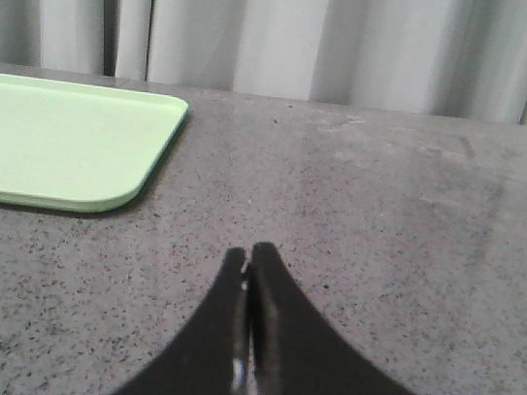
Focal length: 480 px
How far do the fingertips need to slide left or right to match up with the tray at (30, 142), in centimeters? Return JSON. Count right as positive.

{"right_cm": -19.3}

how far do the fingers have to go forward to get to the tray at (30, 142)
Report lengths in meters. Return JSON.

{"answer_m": 0.295}

